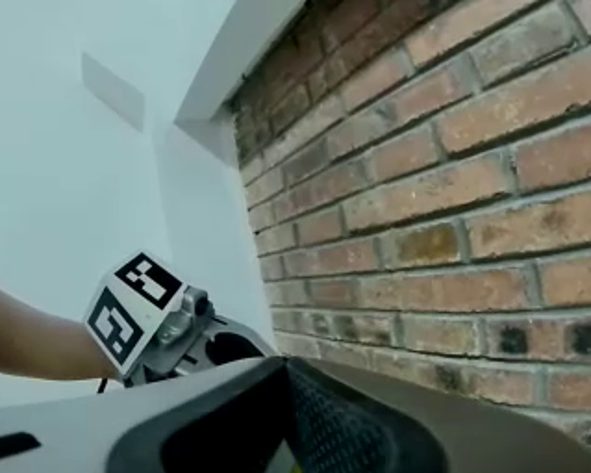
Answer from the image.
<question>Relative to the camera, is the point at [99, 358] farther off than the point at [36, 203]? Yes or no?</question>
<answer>No</answer>
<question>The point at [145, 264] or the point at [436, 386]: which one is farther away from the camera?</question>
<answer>point at [436, 386]</answer>
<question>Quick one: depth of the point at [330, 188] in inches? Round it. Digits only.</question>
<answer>18</answer>
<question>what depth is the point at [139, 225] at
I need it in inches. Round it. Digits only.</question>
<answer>27</answer>
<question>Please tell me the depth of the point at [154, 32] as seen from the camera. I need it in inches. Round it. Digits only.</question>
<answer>23</answer>
